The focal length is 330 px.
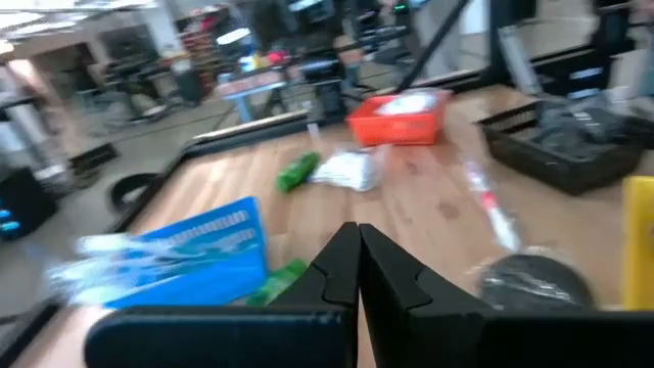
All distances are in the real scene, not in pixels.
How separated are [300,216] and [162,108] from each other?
489.8 centimetres

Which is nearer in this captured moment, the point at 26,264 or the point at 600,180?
the point at 600,180

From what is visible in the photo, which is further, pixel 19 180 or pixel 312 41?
pixel 19 180

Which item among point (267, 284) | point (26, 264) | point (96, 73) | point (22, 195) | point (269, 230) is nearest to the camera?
point (267, 284)

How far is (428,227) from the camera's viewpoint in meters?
0.364

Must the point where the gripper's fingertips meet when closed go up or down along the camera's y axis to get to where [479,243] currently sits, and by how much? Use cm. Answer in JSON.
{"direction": "down", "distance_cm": 3.7}

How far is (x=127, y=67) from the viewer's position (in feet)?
14.175

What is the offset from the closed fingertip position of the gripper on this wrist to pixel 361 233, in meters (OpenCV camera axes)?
(-0.001, -0.006, -0.015)

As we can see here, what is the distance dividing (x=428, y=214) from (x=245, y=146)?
1.647 ft

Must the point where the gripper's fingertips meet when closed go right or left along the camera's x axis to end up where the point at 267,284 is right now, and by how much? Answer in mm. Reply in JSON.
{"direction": "left", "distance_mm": 69}

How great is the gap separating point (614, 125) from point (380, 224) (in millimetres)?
274

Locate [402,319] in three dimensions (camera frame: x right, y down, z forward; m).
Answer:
(0.014, 0.025, 0.063)

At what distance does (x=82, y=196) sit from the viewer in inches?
127.46

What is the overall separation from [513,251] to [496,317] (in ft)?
1.026

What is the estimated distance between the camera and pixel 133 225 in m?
0.553

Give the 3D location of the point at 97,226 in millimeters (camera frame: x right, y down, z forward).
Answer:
(-1844, 314, 2615)

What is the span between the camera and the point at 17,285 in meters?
2.140

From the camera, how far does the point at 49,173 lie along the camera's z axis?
3277 millimetres

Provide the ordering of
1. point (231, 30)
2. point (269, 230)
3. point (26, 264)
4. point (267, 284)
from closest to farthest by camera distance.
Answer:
point (267, 284) < point (269, 230) < point (231, 30) < point (26, 264)

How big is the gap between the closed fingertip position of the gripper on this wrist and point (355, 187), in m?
0.363

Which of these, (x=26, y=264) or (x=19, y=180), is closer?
(x=26, y=264)

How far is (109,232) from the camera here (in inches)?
20.42

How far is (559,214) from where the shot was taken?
1.085 feet

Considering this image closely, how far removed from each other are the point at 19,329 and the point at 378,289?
472mm

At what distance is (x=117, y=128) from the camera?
14.820 feet

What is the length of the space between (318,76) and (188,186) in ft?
1.125

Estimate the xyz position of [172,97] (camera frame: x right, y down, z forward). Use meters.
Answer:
(-2.197, -1.252, 4.617)
